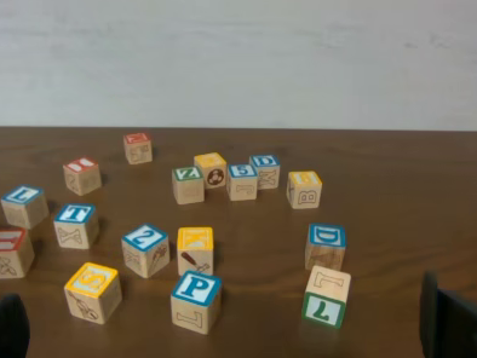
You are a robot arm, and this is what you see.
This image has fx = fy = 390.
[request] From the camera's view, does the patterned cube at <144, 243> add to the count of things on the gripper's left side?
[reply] Yes.
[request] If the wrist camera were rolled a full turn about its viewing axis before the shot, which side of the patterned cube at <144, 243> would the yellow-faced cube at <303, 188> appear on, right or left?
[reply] Right.
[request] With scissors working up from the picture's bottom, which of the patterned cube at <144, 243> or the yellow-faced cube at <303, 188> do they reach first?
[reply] The patterned cube.
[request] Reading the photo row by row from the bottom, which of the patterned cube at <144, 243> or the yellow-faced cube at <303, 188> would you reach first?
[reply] The patterned cube.
